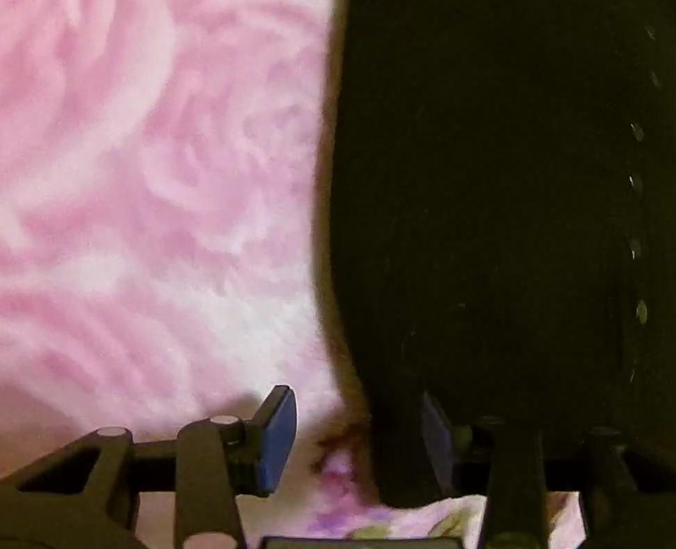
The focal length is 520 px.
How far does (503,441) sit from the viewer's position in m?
0.094

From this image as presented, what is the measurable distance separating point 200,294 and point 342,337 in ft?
0.185

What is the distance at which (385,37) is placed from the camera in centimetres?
20.0

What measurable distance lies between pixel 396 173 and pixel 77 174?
4.60 inches

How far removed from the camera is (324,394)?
7.59 inches

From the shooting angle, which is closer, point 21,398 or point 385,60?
point 21,398

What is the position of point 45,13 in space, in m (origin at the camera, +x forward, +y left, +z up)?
(0.143, 0.102, 0.090)

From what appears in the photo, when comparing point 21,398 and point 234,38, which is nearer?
point 21,398

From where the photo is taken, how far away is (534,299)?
22.3 cm

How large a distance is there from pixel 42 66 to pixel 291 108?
0.093 meters

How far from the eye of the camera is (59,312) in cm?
15.1

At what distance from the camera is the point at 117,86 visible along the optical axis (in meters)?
0.158

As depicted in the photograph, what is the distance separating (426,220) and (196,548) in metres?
0.162

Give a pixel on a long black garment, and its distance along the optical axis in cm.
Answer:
(512,179), 21.9 cm

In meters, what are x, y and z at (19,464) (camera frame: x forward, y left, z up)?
(0.144, 0.109, -0.063)

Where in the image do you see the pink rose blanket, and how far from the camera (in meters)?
(96, 143), 0.155 meters

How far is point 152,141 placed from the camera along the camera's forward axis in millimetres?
164

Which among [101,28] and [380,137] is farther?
[380,137]

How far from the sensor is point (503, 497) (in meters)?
0.073
